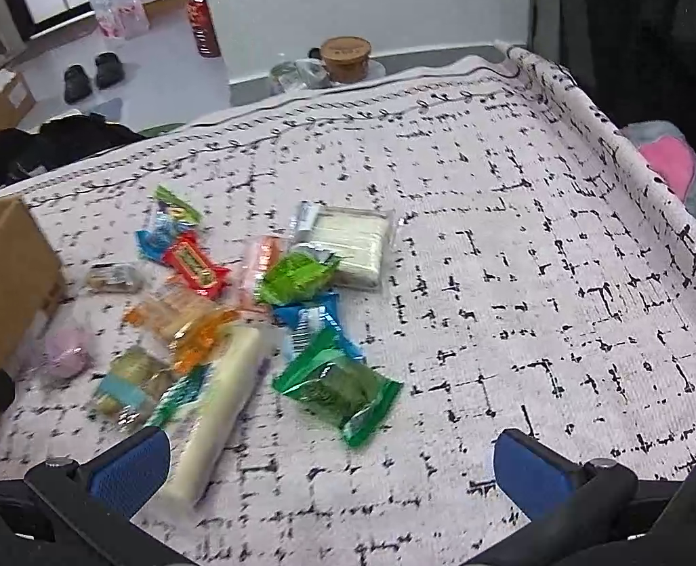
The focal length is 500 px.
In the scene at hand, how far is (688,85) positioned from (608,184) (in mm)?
108

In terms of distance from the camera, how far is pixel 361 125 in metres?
0.452

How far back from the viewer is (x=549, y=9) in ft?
3.960

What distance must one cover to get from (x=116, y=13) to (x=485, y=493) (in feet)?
8.370

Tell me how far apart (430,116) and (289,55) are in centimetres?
110.6

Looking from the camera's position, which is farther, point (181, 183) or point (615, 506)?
point (181, 183)

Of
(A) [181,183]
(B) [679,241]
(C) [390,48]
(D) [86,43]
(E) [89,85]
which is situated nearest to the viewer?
(B) [679,241]

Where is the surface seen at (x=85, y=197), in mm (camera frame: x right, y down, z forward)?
(-273, -92, 474)

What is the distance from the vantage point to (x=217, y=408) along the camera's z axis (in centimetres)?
26.8

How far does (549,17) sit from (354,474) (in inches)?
55.89

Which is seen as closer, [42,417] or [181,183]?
[42,417]

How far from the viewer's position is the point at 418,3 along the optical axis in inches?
50.91

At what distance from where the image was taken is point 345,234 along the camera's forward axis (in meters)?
0.340

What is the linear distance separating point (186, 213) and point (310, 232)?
4.59 inches

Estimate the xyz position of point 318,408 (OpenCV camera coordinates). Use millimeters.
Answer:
(-16, 68, 269)

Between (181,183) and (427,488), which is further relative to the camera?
(181,183)

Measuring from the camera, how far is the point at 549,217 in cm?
34.6

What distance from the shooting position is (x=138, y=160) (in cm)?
49.3

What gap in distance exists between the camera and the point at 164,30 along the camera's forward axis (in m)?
2.031

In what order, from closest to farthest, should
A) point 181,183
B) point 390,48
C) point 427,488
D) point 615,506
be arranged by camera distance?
point 615,506
point 427,488
point 181,183
point 390,48

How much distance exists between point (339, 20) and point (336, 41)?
83 millimetres

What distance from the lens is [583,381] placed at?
0.262 m

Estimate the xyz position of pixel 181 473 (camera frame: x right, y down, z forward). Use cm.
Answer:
(-8.6, 9.8, 23.8)
